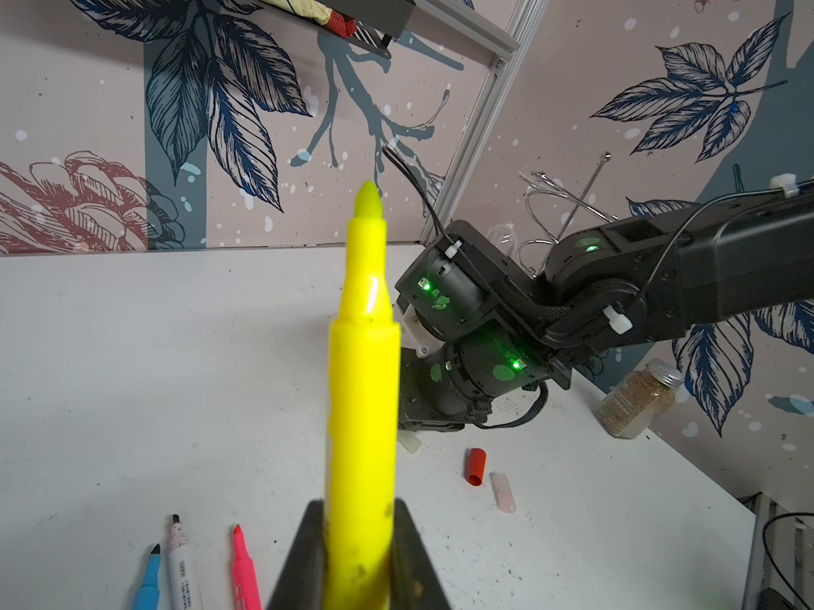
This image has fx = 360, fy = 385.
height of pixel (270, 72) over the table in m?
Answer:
Its height is 0.247 meters.
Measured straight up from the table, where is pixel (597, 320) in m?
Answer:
It's 0.233 meters up.
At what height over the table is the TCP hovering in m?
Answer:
The tips are 0.216 meters up.
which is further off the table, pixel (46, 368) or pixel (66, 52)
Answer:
Pixel (66, 52) is higher.
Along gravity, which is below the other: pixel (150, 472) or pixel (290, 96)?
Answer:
Pixel (150, 472) is lower.
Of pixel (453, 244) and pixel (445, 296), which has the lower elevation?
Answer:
It's pixel (445, 296).
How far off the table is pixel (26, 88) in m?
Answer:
It's 0.167 meters up.
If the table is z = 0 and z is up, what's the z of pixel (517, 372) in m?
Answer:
It's 0.173 meters up.
